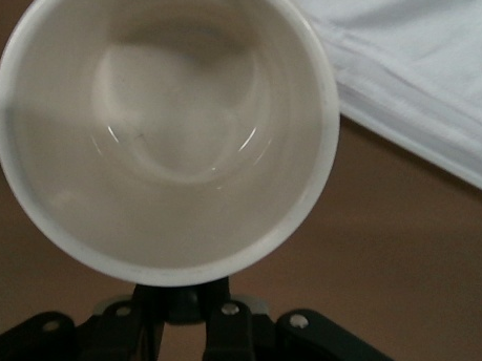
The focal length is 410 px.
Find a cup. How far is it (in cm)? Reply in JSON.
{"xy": [167, 107], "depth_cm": 19.1}
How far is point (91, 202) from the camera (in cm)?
14.4
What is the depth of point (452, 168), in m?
0.271
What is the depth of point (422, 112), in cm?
26.7
